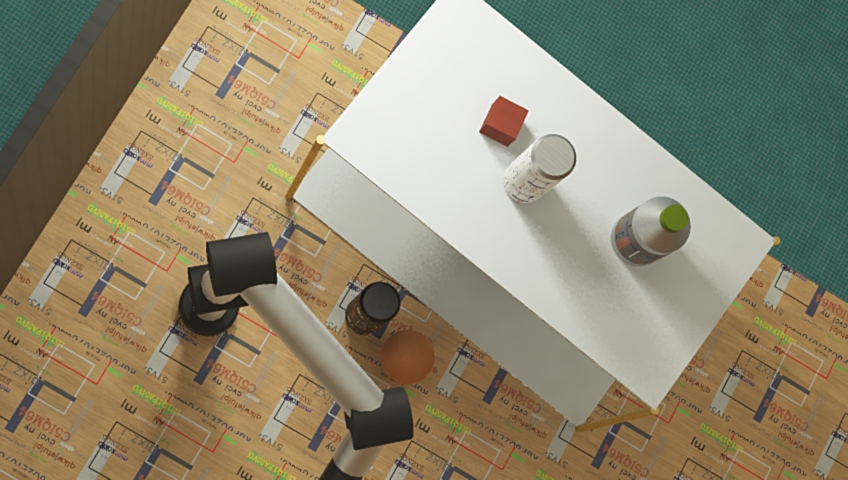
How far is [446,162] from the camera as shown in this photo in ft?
6.35

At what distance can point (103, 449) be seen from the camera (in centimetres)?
210.3

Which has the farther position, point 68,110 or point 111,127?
point 111,127

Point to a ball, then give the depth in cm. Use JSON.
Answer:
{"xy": [407, 356], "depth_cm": 213.1}

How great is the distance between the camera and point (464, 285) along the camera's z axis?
2232mm

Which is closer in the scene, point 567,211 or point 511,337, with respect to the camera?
point 567,211

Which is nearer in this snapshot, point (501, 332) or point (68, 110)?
point (68, 110)

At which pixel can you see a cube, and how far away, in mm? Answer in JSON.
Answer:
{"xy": [503, 121], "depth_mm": 1917}

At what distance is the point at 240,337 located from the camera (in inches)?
85.21

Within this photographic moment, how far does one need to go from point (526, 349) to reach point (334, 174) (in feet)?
1.16

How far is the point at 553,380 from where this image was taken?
2232 millimetres

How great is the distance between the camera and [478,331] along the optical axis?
222.4cm

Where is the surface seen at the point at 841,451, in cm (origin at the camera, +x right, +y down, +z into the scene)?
(58.9, 29.8, 230.2)

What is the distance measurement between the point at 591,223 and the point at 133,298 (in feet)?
2.03

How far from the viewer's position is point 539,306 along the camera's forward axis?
192.5 cm

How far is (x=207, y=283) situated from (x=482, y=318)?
482 millimetres

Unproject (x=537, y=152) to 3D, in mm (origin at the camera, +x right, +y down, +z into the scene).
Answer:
(126, -97, 1818)

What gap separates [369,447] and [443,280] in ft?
1.56

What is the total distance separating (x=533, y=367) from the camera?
2.23 metres
